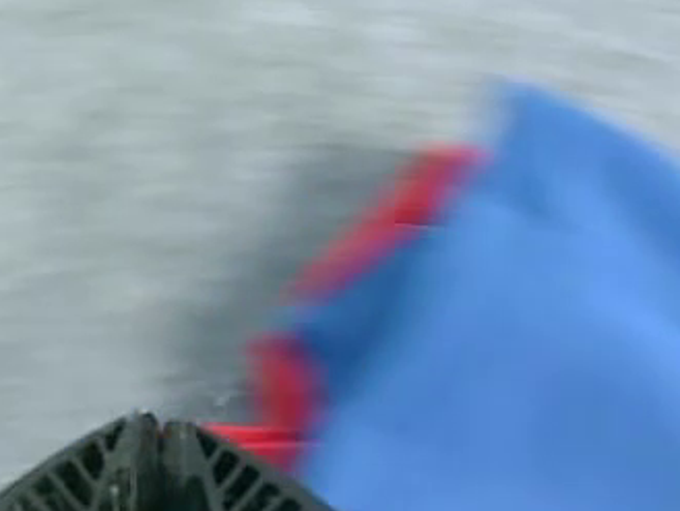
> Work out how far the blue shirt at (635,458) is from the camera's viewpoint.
Approximately 9.3 inches.
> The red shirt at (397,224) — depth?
9.6 inches from the camera.
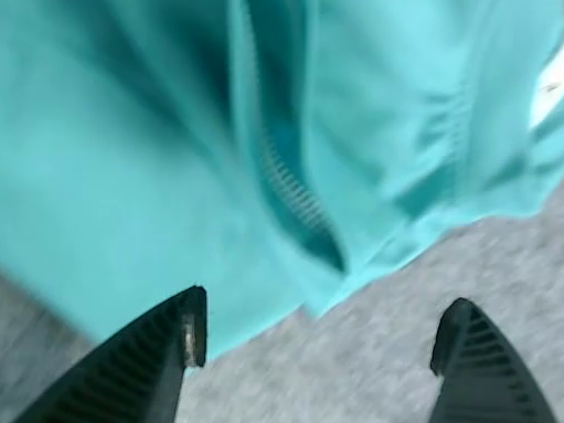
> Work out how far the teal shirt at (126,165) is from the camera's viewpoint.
Approximately 6.3 inches.
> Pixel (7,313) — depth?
6.3 inches from the camera.
